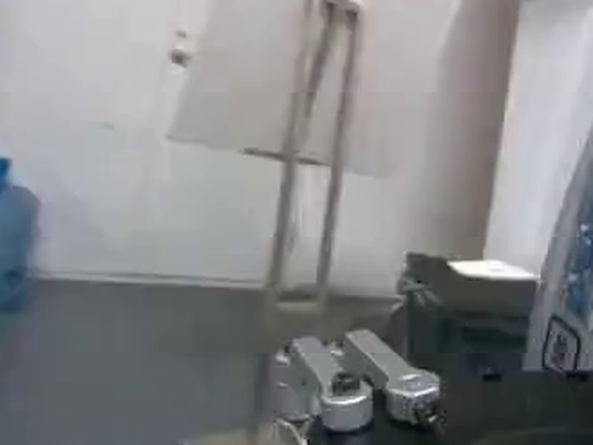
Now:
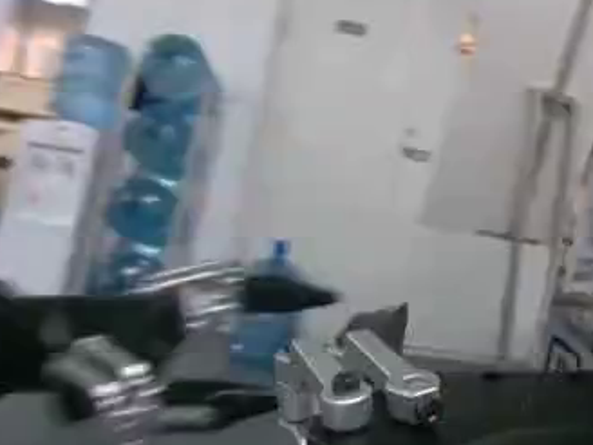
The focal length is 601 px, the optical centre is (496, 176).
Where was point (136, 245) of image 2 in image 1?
out of view
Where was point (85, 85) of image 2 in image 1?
out of view
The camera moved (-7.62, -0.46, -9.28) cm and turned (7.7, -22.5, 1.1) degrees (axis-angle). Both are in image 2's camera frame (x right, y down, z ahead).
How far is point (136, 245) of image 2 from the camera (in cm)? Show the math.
In image 1: out of view, so can't triangulate
Depth ≈ 127.4 cm
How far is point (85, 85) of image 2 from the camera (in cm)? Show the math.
In image 1: out of view, so can't triangulate
Depth ≈ 126.6 cm
